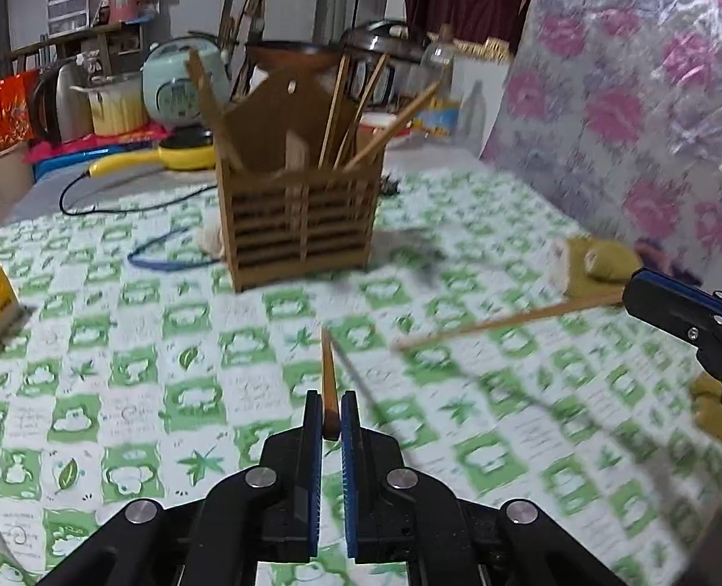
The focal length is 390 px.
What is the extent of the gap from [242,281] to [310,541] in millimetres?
309

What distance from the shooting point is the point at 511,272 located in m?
0.433

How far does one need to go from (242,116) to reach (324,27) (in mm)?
2187

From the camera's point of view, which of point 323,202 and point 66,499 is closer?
point 66,499

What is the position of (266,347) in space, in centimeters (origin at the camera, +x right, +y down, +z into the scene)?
(-7.6, 4.4, 30.2)

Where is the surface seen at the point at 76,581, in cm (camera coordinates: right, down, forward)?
(-4.8, 5.0, 3.8)

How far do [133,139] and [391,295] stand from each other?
0.776 metres

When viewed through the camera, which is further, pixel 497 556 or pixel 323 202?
pixel 323 202

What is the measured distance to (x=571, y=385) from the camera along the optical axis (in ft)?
0.993

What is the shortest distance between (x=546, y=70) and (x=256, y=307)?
71.4cm

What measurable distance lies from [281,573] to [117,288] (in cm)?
30.5

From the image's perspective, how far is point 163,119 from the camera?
0.752 meters

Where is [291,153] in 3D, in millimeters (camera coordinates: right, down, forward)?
(-63, -130, 336)

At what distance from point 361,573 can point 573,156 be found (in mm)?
754

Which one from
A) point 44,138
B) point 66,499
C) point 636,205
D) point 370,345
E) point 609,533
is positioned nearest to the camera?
point 66,499

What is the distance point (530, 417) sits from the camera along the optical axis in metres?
0.272

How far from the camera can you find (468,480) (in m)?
0.229

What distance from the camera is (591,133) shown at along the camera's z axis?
0.582 metres

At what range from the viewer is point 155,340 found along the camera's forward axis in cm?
28.8

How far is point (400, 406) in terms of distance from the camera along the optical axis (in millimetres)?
273

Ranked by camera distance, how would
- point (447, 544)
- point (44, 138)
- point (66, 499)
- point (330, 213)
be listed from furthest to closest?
point (44, 138)
point (330, 213)
point (66, 499)
point (447, 544)

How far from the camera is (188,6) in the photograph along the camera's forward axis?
1.632m

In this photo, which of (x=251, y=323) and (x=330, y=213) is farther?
(x=330, y=213)
